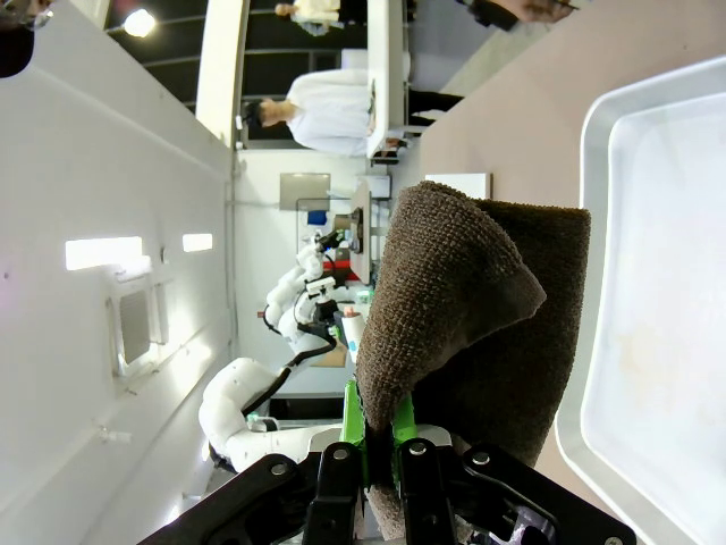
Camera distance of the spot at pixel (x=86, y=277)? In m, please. 2.208 m
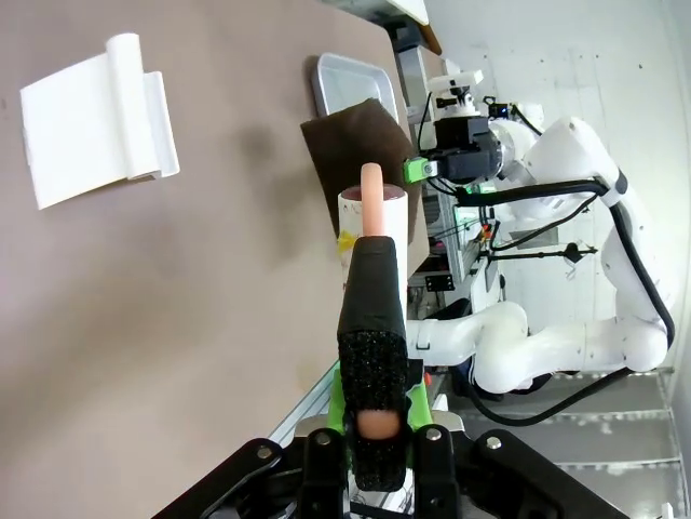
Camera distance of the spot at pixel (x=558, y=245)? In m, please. 2.425 m
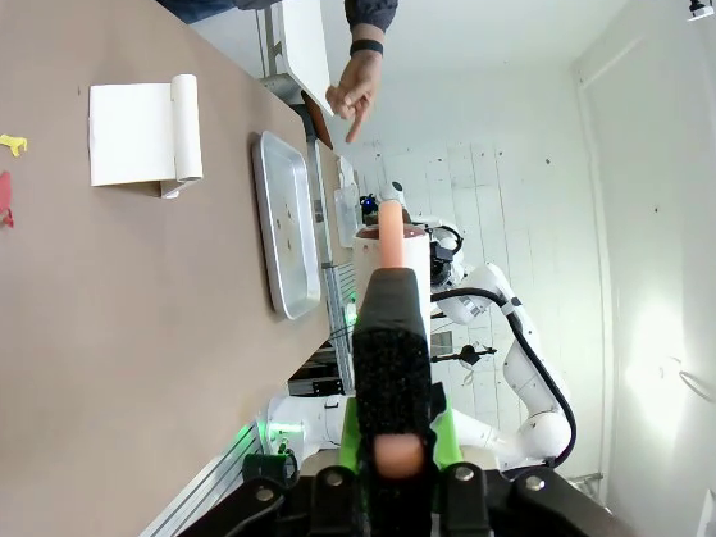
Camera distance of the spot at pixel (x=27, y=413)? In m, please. 0.275 m
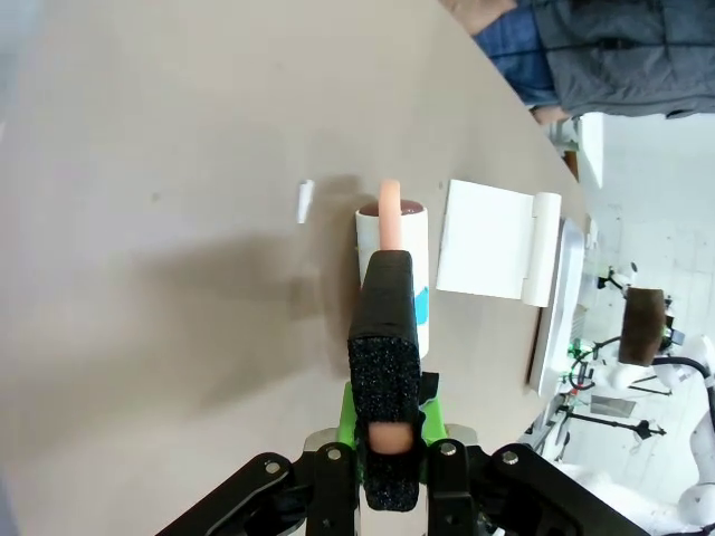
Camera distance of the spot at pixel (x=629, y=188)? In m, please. 2.995 m
